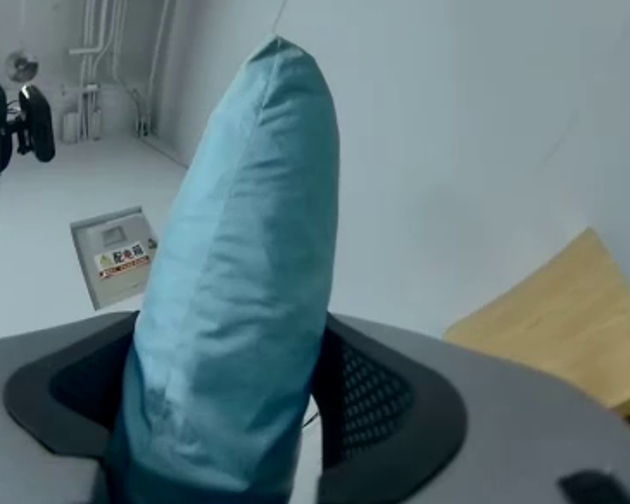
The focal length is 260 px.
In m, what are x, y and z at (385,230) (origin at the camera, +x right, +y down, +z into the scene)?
(0.284, -0.080, 1.082)

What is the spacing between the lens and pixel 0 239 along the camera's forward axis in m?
0.769

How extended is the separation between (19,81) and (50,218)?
84.1 cm

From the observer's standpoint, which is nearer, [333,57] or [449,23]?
[449,23]

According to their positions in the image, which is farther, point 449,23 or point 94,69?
point 94,69

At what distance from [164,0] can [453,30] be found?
1730 millimetres

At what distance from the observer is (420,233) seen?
1.009 m

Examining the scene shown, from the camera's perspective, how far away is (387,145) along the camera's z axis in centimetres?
93.8

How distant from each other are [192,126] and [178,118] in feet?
0.708

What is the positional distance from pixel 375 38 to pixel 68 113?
2009mm

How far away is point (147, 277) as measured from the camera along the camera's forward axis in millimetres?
1251

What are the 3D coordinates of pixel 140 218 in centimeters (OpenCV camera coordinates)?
(-108.2, -17.2, 138.8)

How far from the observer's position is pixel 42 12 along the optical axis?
0.541m

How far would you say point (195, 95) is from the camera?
1393 mm

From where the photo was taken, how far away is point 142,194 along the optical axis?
1440mm

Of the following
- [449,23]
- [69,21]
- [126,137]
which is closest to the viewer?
[449,23]

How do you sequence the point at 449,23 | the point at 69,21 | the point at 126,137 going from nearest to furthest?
the point at 449,23 → the point at 69,21 → the point at 126,137

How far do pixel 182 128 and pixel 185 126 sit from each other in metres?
0.059

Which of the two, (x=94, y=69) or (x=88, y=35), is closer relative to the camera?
(x=88, y=35)

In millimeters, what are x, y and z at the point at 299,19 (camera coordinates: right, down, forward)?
(-2, -981, 857)

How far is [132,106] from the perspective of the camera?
1.469 m

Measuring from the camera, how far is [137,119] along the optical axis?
1578 millimetres

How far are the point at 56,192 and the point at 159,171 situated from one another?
756 mm
